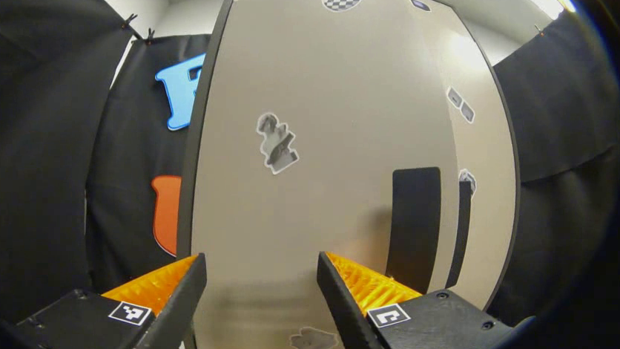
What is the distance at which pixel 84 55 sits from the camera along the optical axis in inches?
16.09

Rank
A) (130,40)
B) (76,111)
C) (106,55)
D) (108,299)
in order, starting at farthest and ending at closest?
(130,40) → (106,55) → (76,111) → (108,299)

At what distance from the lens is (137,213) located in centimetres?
61.2

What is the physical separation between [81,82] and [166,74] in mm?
359

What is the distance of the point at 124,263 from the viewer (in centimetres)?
56.0

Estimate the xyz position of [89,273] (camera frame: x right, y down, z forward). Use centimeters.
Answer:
(-70.9, 42.1, 46.5)

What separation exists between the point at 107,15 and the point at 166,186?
0.816m

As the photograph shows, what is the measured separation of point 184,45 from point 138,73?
0.252m

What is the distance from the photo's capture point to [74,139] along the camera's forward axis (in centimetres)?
45.2

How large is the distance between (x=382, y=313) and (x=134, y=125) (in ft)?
2.981

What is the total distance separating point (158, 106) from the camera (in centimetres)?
71.7

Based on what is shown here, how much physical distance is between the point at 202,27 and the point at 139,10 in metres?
0.538

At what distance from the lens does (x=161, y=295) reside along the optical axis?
0.270ft

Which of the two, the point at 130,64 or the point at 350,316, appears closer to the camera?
the point at 350,316

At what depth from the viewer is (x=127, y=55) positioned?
65.8cm

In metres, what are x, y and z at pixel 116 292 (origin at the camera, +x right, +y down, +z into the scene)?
(-0.086, 0.068, 0.070)

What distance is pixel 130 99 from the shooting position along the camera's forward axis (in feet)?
2.164

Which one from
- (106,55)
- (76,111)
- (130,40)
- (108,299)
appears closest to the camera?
(108,299)

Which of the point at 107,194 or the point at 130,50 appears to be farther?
the point at 130,50

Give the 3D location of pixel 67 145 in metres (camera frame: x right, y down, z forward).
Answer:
(-0.720, -0.075, 0.425)

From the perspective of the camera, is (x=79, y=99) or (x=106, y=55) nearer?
(x=79, y=99)

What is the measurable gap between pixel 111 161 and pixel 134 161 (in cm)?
8.8

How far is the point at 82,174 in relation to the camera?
0.492m
